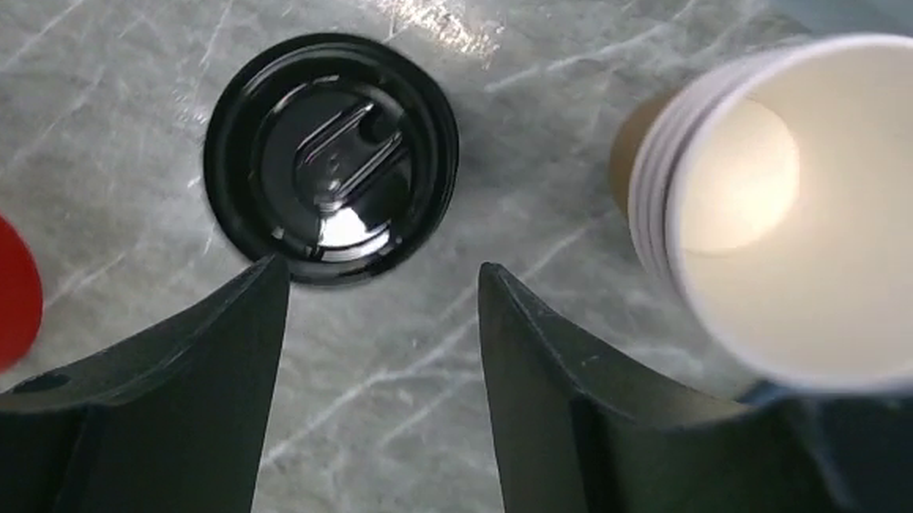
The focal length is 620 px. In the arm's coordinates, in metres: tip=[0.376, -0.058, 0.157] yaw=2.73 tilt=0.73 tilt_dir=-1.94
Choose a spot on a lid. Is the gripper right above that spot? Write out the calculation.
Lid: at (333, 134)
Spot straight below the gripper: (398, 219)
Gap right in the picture ≈ -0.026 m
Gap up in the picture ≈ 0.029 m
Picture right, in the arm's axes = (cos(yaw), sin(yaw)) = (cos(2.73), sin(2.73)) = (-0.916, 0.400)
Picture up, in the arm's axes = (-sin(yaw), cos(yaw)) = (-0.400, -0.916)
Move = gap right × picture right + gap up × picture up = -0.026 × (-0.916, 0.400) + 0.029 × (-0.400, -0.916) = (0.012, -0.037) m
Target = tip + move = (0.376, -0.058) + (0.012, -0.037) = (0.388, -0.095) m
Distance to move = √(0.012² + (-0.037)²) = 0.039 m
Lined up (within 0.02 m)? 0.039 ≥ 0.02, so no
